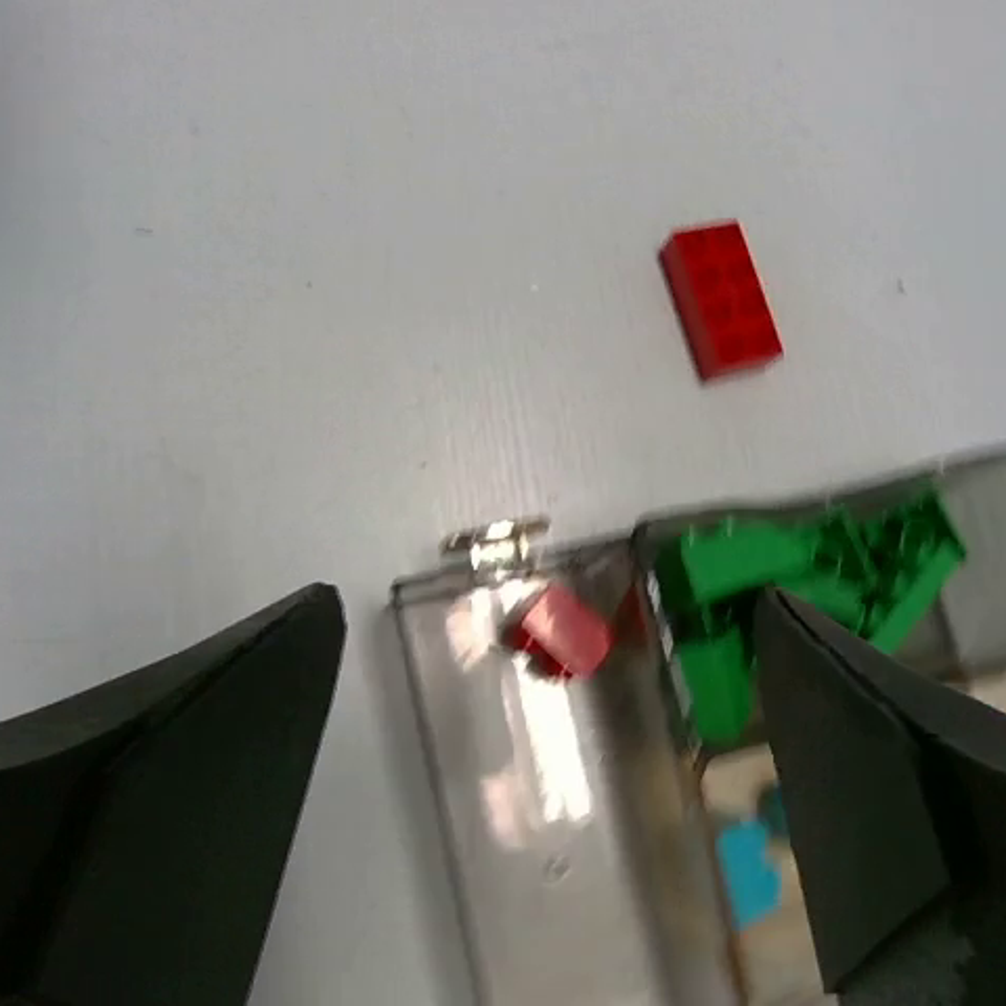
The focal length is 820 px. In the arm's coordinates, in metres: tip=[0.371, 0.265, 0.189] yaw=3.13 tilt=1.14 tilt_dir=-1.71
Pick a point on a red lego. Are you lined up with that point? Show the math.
Red lego: at (709, 263)
Where the gripper would land if lowered straight down: (448, 661)
Gap right in the picture ≈ 0.100 m
Gap up in the picture ≈ 0.167 m
Picture right, in the arm's axes = (cos(yaw), sin(yaw)) = (cos(3.13), sin(3.13)) = (-1.000, 0.012)
Picture up, in the arm's axes = (-sin(yaw), cos(yaw)) = (-0.012, -1.000)
Move = gap right * picture right + gap up * picture up = 0.100 * (-1.000, 0.012) + 0.167 * (-0.012, -1.000) = (-0.102, -0.166) m
New position = tip + move = (0.371, 0.265) + (-0.102, -0.166) = (0.269, 0.099) m
Distance to move = sqrt((-0.102)^2 + (-0.166)^2) = 0.195 m
Lined up (within 0.02 m)? 0.195 >= 0.02, so no
